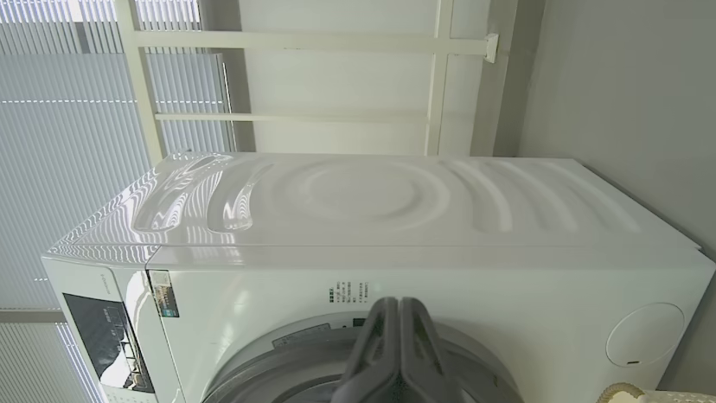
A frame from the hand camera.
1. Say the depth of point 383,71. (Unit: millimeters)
roughly 1295 mm
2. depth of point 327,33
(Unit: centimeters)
roughly 123.2 cm
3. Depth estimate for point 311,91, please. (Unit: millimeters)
roughly 1326 mm
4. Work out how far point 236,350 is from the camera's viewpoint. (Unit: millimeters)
roughly 525 mm
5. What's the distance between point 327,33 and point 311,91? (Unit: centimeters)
roughly 17.3 cm
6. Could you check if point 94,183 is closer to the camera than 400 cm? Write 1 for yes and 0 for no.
1
